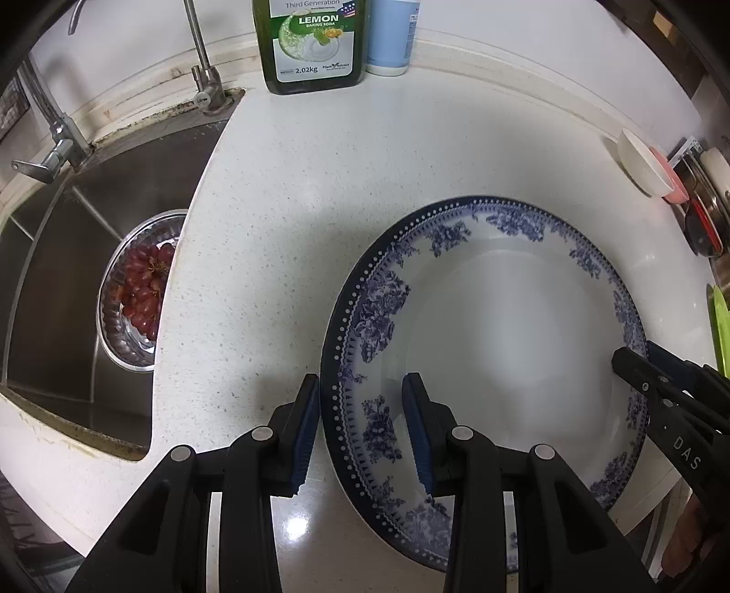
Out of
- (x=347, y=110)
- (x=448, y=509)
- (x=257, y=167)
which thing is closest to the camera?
(x=448, y=509)

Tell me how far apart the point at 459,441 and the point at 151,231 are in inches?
18.34

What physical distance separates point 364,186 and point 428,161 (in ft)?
0.196

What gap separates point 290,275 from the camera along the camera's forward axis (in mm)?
149

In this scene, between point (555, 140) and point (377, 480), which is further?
point (555, 140)

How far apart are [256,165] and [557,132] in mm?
359

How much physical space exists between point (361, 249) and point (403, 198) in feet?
0.165

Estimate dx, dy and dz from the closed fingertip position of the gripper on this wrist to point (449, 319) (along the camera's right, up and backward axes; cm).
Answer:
(4.4, 3.0, -0.6)

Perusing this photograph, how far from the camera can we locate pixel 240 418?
0.397 feet

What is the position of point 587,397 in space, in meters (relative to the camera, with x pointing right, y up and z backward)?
(0.138, -0.054, -0.124)

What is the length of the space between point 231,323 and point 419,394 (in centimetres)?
10.2

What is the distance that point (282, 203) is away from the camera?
0.547 feet

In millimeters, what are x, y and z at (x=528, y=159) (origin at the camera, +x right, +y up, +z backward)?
(159, 144, -206)

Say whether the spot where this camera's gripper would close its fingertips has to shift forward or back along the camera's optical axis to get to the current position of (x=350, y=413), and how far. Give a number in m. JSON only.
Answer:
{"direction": "back", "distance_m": 0.022}

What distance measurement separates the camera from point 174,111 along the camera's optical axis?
0.237 m

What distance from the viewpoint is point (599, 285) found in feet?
0.462

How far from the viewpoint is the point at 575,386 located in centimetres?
12.6

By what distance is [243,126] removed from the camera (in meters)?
0.200

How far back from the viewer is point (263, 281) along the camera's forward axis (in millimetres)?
147

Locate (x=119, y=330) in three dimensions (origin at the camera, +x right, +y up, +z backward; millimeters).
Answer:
(-348, -30, -293)

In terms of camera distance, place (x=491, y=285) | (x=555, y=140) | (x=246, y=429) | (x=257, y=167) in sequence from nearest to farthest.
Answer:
1. (x=246, y=429)
2. (x=491, y=285)
3. (x=257, y=167)
4. (x=555, y=140)

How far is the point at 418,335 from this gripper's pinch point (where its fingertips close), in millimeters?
35

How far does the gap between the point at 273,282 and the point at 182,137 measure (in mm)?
267

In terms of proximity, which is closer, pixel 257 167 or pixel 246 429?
pixel 246 429

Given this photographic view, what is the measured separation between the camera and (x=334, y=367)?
11.3 centimetres

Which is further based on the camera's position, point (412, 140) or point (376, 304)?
point (412, 140)

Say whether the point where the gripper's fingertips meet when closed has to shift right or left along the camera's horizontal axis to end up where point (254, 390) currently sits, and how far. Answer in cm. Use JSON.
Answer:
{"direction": "left", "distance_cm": 5.2}
